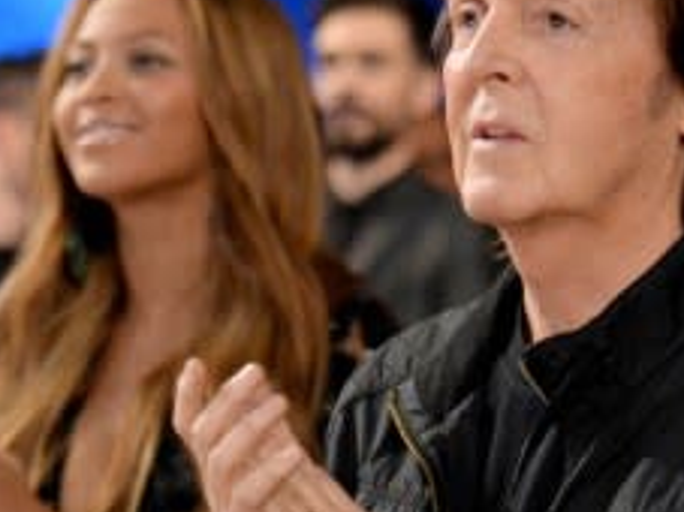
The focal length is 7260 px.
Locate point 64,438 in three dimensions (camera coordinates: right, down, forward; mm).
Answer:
(-308, 203, 8080)

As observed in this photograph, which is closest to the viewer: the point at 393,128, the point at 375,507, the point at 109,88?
the point at 375,507

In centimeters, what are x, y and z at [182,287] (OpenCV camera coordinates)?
(-18, 4, 824)

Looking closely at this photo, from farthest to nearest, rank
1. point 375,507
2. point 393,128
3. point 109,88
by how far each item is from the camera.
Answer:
point 393,128, point 109,88, point 375,507

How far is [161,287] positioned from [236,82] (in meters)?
0.25

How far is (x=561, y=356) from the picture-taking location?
5248mm

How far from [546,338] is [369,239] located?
7425mm

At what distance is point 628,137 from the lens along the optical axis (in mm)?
5221

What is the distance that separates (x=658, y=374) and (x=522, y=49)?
25 cm

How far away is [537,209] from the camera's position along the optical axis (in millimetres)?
5194

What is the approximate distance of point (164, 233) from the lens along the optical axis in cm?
827

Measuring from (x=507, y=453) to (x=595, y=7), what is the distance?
36 cm

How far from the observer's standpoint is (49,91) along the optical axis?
8.33 meters

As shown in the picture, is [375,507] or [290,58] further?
[290,58]

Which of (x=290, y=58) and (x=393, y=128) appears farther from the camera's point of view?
(x=393, y=128)

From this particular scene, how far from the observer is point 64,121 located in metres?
8.25

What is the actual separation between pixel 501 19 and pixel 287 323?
2841 millimetres

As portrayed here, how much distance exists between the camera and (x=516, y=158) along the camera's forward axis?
5.17 metres

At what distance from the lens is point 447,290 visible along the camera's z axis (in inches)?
469

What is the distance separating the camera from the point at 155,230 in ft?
27.1

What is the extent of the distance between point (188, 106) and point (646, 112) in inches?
119

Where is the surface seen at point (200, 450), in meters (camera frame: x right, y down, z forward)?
(-0.10, 0.14, 5.09)
